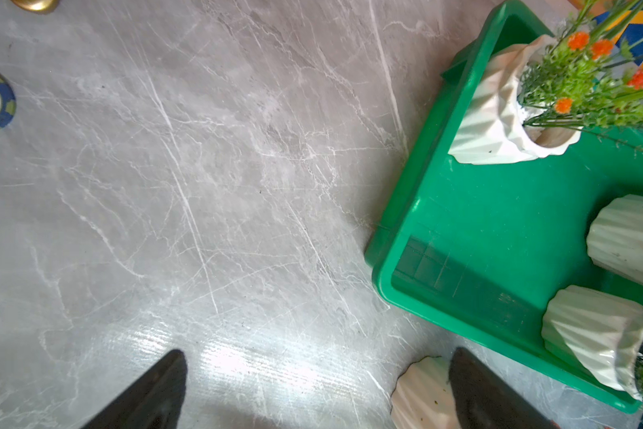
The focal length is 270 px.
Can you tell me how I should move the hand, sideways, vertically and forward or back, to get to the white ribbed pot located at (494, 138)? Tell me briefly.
Should be 14.2 cm right, 3.6 cm up and 16.0 cm forward.
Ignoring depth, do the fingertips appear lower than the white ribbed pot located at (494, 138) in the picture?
Yes.
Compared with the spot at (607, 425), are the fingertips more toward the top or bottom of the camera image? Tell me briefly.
The fingertips are nearer the top of the camera image than the spot at (607, 425).
